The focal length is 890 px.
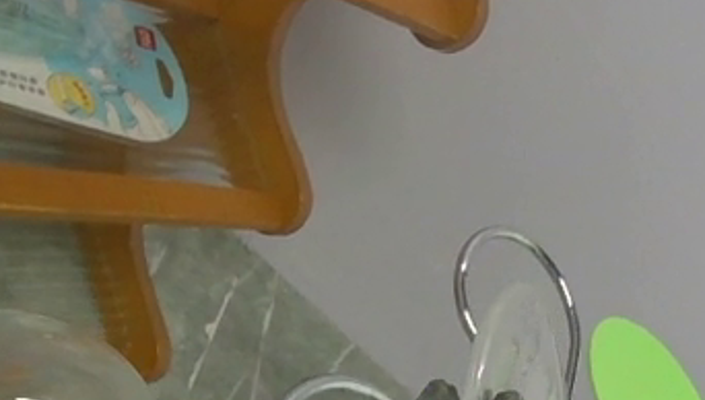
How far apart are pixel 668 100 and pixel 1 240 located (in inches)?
16.38

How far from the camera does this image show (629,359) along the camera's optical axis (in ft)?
1.00

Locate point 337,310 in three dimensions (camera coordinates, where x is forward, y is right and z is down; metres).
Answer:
(0.751, -0.010, 0.093)

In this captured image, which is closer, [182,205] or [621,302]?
[182,205]

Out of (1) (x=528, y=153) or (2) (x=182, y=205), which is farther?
(1) (x=528, y=153)

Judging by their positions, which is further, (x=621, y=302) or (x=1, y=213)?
(x=621, y=302)

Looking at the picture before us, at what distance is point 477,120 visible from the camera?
0.61 metres

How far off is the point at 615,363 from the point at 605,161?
1.093 ft

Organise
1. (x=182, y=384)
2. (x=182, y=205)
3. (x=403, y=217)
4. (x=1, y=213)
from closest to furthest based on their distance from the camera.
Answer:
1. (x=1, y=213)
2. (x=182, y=205)
3. (x=182, y=384)
4. (x=403, y=217)

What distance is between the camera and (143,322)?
56.4 centimetres

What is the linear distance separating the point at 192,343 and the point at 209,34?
0.22m

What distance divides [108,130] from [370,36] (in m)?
0.22

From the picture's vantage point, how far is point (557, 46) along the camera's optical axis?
568 mm

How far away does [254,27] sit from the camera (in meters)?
0.52

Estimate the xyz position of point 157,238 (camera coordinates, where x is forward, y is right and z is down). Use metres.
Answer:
(0.652, -0.131, 0.028)

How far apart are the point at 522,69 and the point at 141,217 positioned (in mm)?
275

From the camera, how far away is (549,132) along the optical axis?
0.60m

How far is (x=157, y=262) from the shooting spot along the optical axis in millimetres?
641

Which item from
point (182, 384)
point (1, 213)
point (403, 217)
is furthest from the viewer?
point (403, 217)

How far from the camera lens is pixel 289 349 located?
69.9cm

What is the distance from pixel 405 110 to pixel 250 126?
0.14 metres

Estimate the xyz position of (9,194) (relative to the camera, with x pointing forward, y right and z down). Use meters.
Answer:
(0.372, -0.129, 0.000)

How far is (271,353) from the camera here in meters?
0.68
